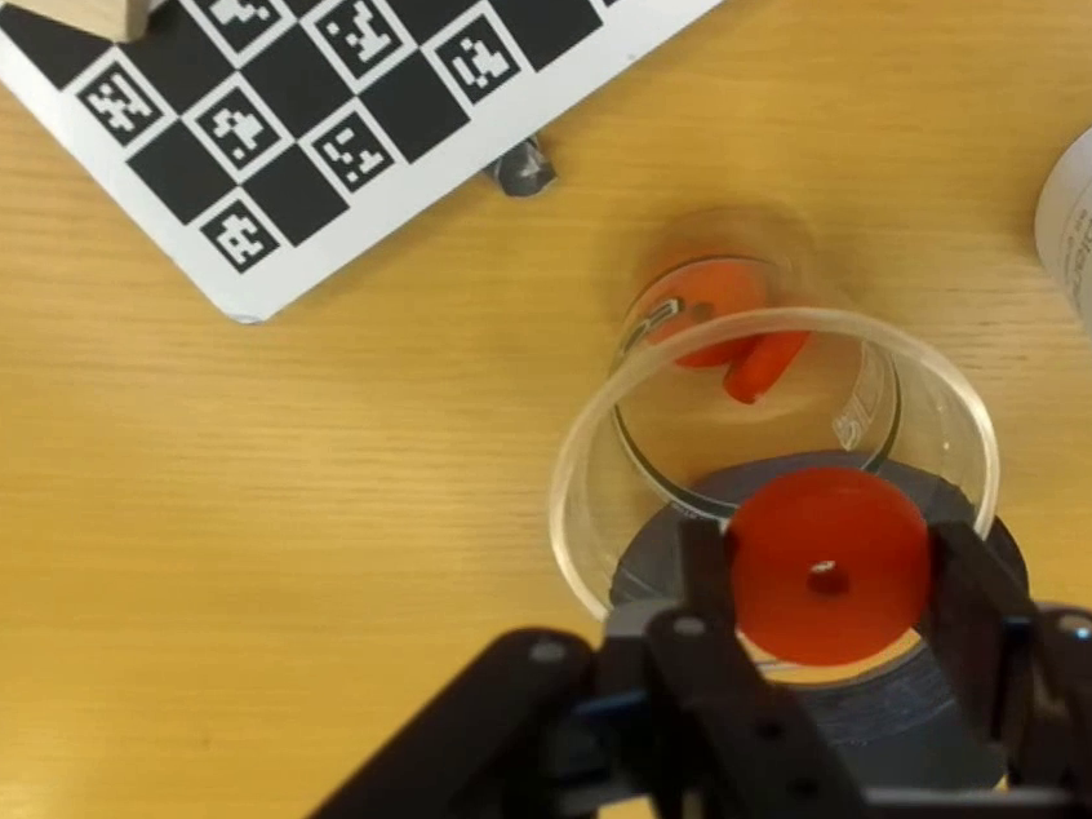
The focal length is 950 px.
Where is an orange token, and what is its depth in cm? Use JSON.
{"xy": [826, 532], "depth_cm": 16.0}
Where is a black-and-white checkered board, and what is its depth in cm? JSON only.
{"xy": [310, 102], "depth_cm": 23.3}
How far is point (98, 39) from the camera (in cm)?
22.5
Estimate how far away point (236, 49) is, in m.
0.226
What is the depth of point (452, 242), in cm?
27.5
